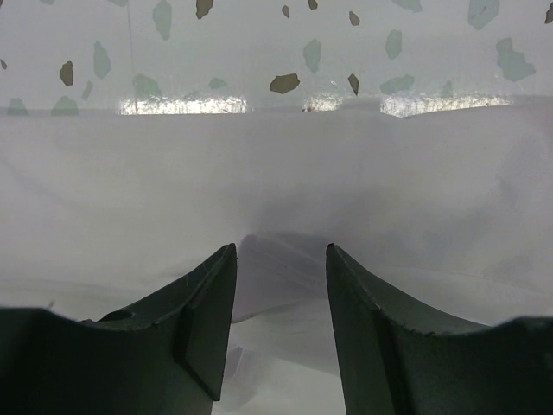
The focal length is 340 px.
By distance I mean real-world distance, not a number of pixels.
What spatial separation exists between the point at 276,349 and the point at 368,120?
0.129 meters

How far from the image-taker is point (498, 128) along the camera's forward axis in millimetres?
144

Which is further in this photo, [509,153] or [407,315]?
[509,153]

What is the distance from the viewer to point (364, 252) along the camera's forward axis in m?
0.168

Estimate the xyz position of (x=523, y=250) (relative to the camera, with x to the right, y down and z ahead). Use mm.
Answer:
(110, 17, 154)

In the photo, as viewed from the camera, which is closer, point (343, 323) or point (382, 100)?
point (343, 323)

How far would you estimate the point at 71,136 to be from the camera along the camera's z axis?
7.19 inches

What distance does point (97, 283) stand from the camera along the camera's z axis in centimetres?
20.3

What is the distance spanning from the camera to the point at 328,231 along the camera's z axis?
16.8 cm

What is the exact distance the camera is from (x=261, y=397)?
20.0 centimetres

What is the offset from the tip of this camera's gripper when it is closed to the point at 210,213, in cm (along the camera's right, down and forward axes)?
(-3.7, -1.8, 2.8)

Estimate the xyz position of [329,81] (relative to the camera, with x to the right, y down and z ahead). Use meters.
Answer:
(0.021, -0.059, 0.153)

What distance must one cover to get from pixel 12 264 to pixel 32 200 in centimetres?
4.8

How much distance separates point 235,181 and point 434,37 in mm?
109

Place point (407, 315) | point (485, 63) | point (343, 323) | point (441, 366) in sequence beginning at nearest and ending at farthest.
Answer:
1. point (441, 366)
2. point (407, 315)
3. point (343, 323)
4. point (485, 63)

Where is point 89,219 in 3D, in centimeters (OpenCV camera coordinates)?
(-11.1, 0.4, 19.3)

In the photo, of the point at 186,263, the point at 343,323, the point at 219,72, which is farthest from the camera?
the point at 186,263

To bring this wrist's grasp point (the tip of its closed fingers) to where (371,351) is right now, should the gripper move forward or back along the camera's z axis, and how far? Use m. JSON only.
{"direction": "back", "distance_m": 0.075}

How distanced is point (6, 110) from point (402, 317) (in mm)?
227

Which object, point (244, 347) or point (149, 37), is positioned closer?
point (149, 37)

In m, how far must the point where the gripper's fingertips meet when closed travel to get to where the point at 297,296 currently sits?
0.037

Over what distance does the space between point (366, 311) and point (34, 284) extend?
0.222 meters

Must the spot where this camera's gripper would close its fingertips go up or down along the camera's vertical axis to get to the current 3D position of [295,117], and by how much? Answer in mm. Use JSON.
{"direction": "up", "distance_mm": 63}

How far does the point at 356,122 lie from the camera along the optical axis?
6.09 inches

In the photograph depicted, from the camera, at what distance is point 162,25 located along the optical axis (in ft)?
0.526

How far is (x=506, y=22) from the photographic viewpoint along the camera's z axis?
13.5cm

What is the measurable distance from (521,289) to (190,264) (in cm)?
16.6
